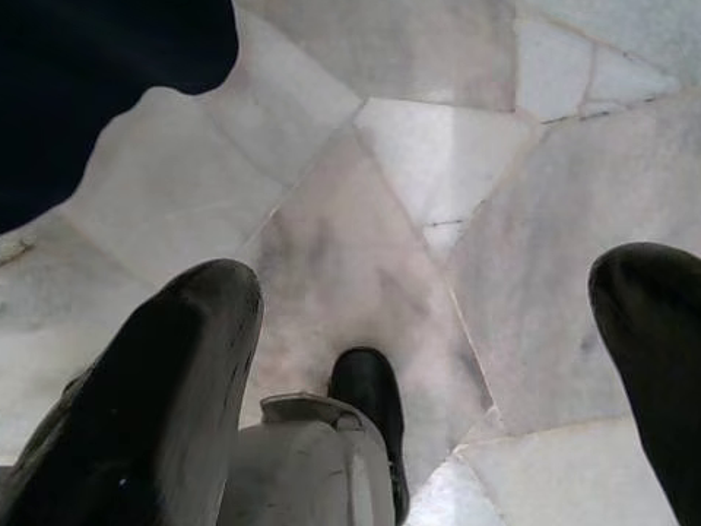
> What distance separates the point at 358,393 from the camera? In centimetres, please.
about 57.4 centimetres
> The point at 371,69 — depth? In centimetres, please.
about 63.7 centimetres
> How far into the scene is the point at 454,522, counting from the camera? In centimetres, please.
about 61.5 centimetres
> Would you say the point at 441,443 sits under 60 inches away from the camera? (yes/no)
yes
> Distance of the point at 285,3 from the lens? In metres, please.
about 0.645 metres
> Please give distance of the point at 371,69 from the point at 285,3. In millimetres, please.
about 118 millimetres
